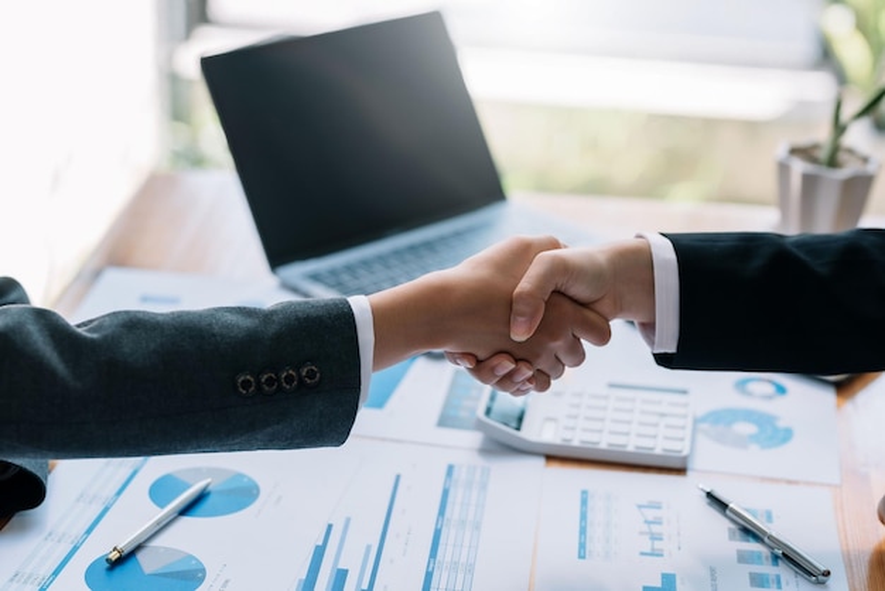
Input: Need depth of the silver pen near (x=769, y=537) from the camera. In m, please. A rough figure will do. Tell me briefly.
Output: 1.1m or so.
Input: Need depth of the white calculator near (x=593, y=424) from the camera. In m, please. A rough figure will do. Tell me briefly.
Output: 1.2m or so.
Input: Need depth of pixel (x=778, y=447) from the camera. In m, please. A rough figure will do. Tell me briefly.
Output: 1.2m or so.
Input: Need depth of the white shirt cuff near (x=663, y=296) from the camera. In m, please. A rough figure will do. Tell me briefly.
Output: 1.2m or so.
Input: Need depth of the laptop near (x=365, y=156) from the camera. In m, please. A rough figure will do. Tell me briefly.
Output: 1.4m or so.
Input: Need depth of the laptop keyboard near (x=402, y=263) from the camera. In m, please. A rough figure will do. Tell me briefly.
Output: 1.4m or so.
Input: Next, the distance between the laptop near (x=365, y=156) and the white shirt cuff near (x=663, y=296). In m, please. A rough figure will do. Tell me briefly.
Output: roughly 0.4m
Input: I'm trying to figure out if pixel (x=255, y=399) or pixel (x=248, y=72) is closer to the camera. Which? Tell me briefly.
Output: Closer: pixel (x=255, y=399)
